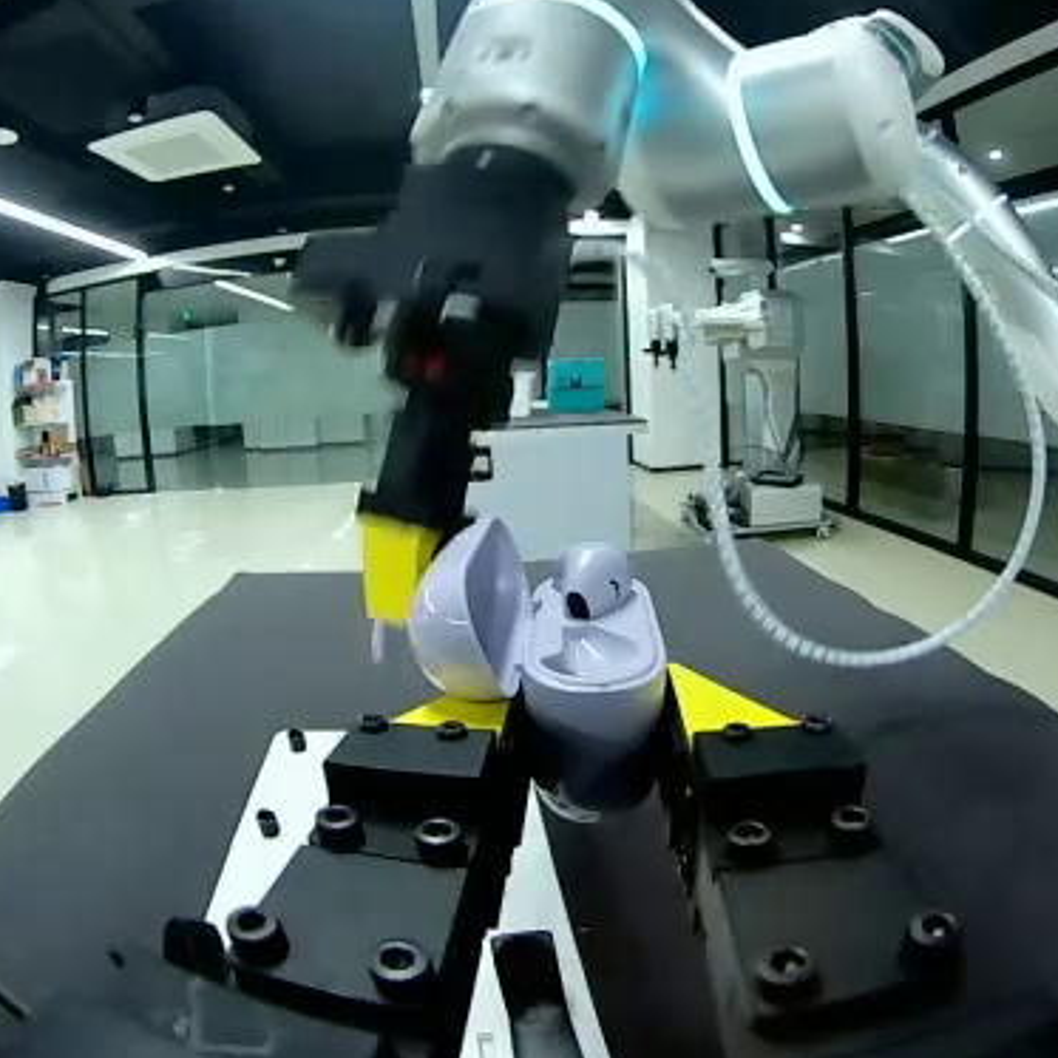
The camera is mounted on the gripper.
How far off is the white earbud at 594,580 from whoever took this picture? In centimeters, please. 11.0 cm
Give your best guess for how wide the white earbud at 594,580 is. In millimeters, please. 14 mm
